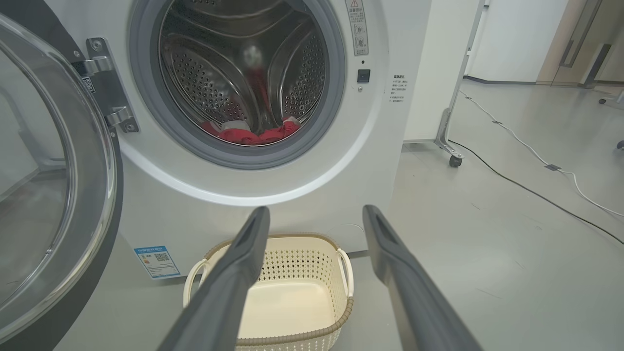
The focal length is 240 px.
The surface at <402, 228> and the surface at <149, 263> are 28.7 in apart.
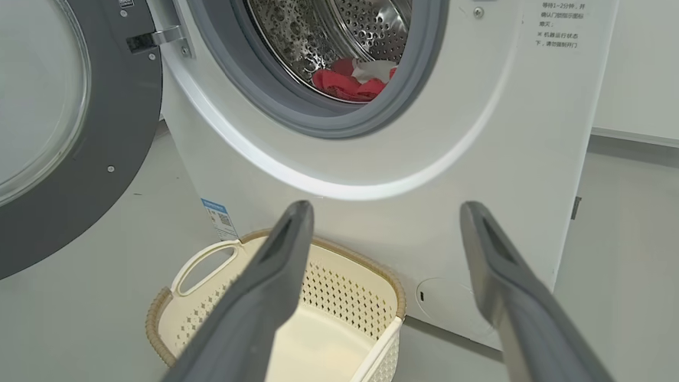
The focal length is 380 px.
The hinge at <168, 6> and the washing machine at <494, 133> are 16.9 in apart.
